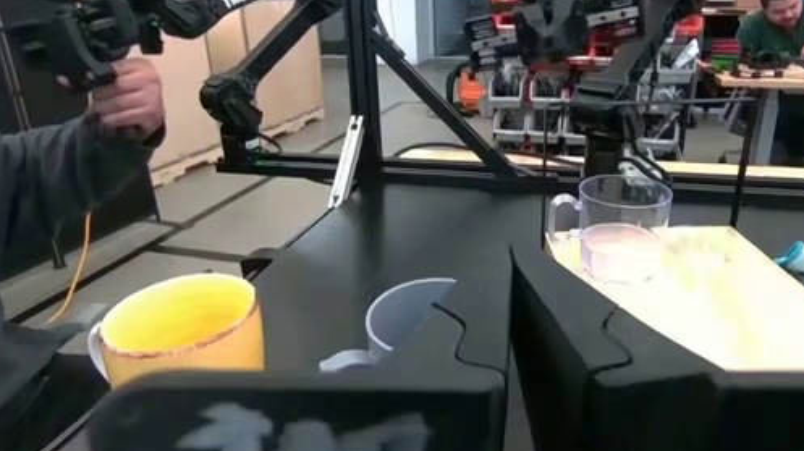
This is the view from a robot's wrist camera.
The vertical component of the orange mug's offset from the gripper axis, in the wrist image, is 15 cm down.
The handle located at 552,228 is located 44 cm from the end effector's fingertips.
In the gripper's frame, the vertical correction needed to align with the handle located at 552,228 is 19 cm down.
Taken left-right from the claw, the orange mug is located 18 cm to the left.
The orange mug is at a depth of 33 cm.
